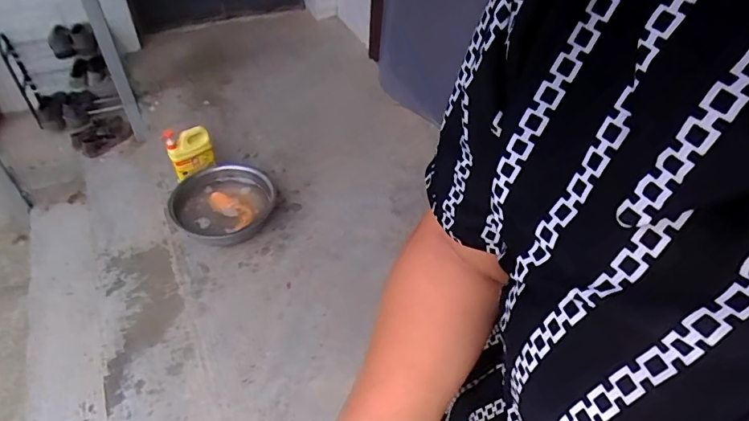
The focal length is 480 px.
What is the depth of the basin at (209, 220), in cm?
159.2
